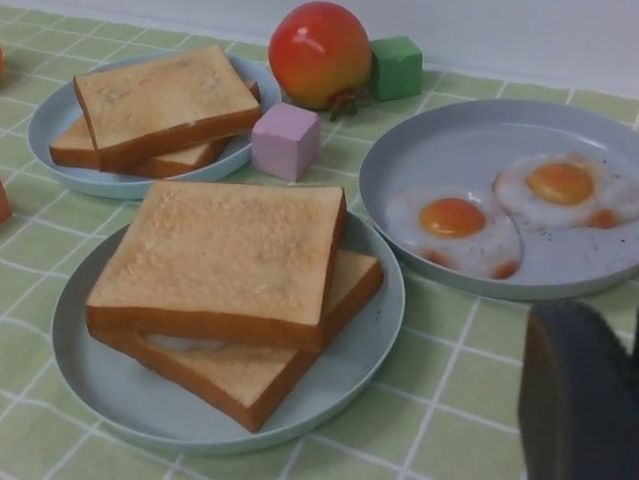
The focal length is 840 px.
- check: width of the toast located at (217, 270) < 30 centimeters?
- Yes
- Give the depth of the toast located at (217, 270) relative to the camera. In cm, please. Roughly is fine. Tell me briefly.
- Looking through the camera, the toast located at (217, 270) is about 43 centimeters away.
